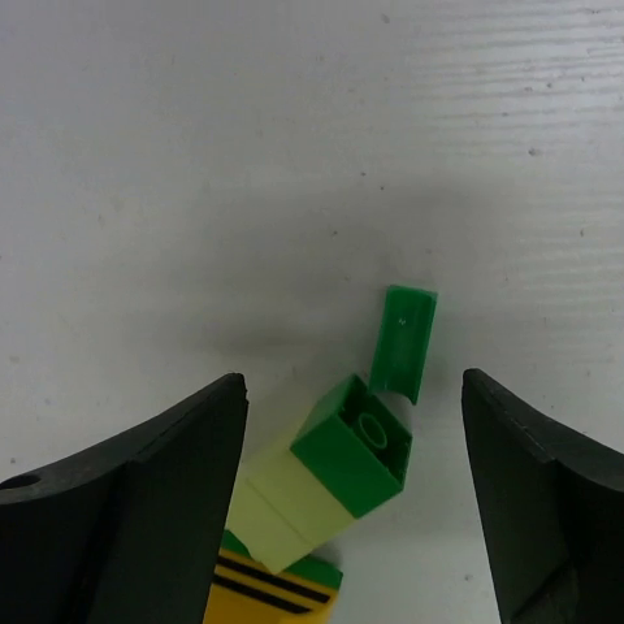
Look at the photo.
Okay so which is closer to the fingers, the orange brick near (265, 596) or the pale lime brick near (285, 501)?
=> The pale lime brick.
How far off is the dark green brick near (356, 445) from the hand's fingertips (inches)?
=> 0.7 inches.
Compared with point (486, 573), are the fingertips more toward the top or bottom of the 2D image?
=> Top.
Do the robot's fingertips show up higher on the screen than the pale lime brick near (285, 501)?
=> Yes.
